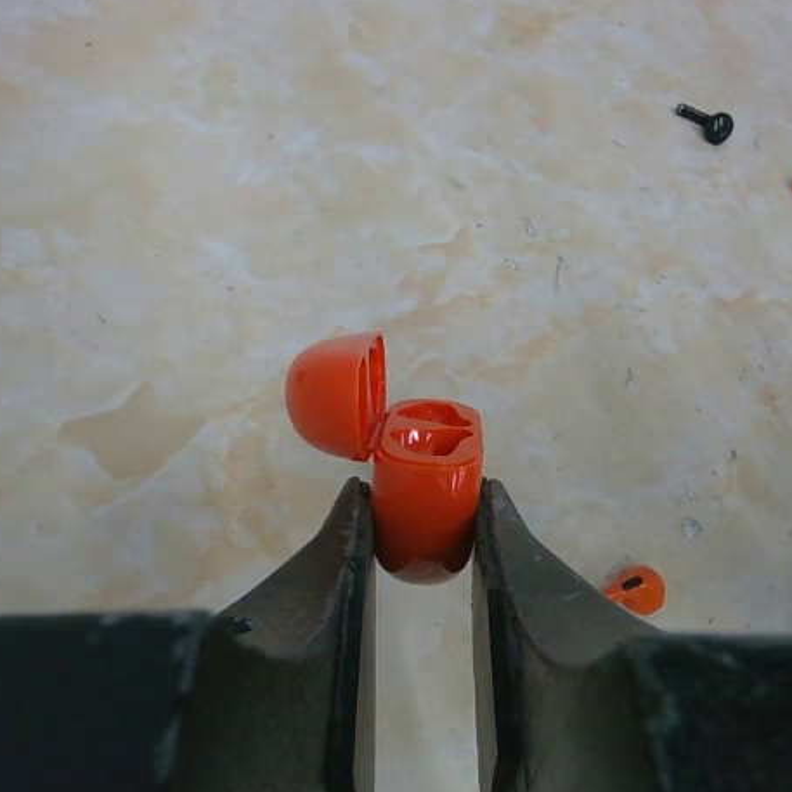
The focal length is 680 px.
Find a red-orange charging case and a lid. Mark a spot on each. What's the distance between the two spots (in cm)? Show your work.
Red-orange charging case: at (423, 444), depth ~ 12.6 cm
Lid: at (338, 378), depth ~ 11.9 cm
Offset across the image ~ 1.9 cm
Depth offset = 12.6 - 11.9 = 0.7 cm
Straight-line distance = sqrt(offset across the image**2 + depth offset**2) = sqrt(1.9**2 + 0.7**2) = 2.0 cm
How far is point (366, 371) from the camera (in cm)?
12.2
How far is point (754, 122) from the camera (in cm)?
40.0
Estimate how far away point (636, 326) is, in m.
0.30
